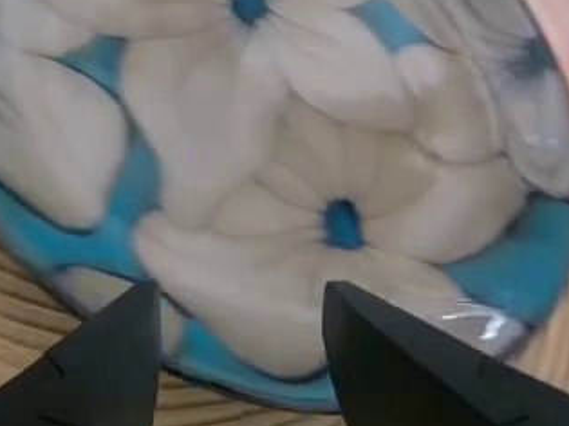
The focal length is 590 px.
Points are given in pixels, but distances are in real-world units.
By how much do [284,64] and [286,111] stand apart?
0.019 metres

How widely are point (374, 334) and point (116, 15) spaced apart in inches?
5.15

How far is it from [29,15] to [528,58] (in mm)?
177

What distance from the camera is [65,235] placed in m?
0.130

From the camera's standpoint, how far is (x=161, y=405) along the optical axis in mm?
144

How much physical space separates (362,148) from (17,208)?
0.112 meters

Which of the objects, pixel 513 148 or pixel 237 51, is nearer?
pixel 237 51

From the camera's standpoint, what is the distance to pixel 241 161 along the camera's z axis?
0.564 feet

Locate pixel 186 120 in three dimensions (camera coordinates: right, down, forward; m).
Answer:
(-0.029, -0.027, 0.169)

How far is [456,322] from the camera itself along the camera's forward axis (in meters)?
0.171

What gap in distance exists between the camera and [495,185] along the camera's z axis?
20.8 cm

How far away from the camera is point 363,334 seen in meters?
0.090

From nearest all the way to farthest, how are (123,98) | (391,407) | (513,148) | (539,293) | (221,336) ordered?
(391,407), (221,336), (123,98), (539,293), (513,148)

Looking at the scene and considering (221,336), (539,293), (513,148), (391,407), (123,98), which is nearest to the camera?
(391,407)

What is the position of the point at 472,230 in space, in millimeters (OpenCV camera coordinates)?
(58, 5, 197)

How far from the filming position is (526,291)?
0.600 feet

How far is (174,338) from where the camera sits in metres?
0.128

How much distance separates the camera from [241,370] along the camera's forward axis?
13.3 centimetres

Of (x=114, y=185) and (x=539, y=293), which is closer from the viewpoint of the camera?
(x=114, y=185)

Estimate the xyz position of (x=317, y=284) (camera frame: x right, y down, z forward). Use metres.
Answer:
(0.008, 0.020, 0.165)

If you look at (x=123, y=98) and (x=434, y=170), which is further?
(x=434, y=170)

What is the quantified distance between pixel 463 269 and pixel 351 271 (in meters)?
0.037

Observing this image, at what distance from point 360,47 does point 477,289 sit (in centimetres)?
9.1
